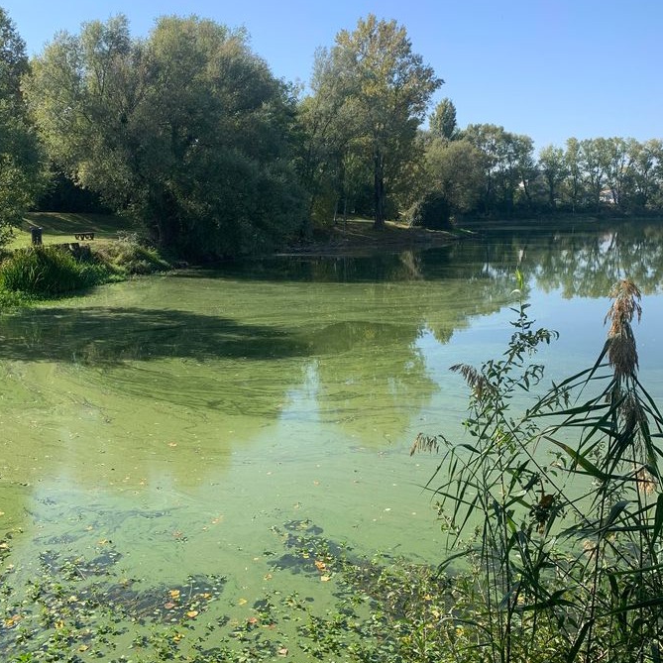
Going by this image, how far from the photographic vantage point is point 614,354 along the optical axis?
267cm

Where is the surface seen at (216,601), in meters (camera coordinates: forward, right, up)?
(4.61, -0.78, -1.83)

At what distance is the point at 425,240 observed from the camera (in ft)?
161

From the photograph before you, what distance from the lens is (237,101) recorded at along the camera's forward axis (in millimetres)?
30433

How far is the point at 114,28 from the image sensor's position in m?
26.2

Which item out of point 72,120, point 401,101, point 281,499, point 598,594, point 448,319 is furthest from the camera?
point 401,101

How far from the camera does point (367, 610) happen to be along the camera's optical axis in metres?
4.48

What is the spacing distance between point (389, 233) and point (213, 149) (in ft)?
72.5

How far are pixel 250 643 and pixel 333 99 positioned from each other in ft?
123

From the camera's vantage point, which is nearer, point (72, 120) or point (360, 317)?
point (360, 317)

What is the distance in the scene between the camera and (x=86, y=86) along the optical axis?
25.6m

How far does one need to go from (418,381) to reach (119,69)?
2046 centimetres

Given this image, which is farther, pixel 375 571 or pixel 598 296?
pixel 598 296

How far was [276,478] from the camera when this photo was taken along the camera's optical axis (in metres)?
6.83

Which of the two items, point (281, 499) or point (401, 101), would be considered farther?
point (401, 101)

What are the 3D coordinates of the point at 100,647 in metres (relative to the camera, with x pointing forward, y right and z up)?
(4.07, -1.38, -1.90)

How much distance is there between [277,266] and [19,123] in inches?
564

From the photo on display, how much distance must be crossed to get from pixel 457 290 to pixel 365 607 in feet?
60.4

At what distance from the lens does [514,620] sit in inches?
157

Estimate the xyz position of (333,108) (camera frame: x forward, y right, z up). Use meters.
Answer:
(38.46, 0.11, 12.47)

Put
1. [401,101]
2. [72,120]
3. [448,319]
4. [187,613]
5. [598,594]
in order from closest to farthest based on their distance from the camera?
1. [598,594]
2. [187,613]
3. [448,319]
4. [72,120]
5. [401,101]

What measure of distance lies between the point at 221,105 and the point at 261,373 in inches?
764

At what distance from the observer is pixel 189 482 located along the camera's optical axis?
21.9ft
